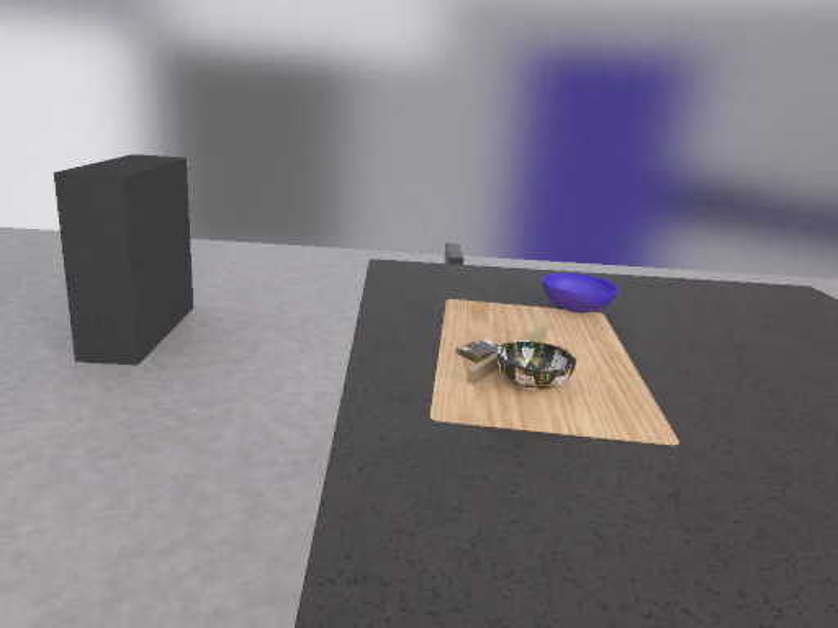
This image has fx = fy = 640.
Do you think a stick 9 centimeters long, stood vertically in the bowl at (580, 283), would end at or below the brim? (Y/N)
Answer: N
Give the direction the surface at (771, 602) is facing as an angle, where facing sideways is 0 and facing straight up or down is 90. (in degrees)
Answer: 90
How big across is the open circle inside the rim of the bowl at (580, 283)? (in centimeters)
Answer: 13
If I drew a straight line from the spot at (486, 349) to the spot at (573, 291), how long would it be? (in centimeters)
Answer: 27
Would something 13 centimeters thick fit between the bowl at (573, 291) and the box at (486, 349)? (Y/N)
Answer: Y
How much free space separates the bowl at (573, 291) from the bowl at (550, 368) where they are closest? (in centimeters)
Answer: 26
